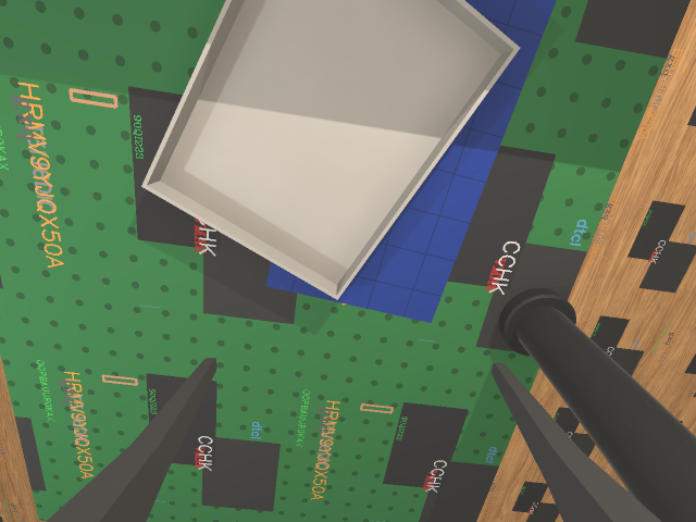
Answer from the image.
Of the surface at (600, 270) and the tray @ (323, 123), the one nearer the lens is the tray @ (323, 123).
Of the surface at (633, 121) and the surface at (637, 244), the one nearer the lens is the surface at (633, 121).
Ranking the surface at (108, 326) and the surface at (563, 63) by depth, the farther comes out as the surface at (108, 326).
The z-distance from the camera to the surface at (569, 434) is 1443 millimetres.
Along the camera's viewing axis, the surface at (408, 482) is 586 millimetres out.
In the real scene, the surface at (408, 482) and the surface at (637, 244) are separated by 1071 millimetres, point to point.
The distance separating the tray @ (323, 123) and the surface at (569, 434) is roughly 1608 millimetres.
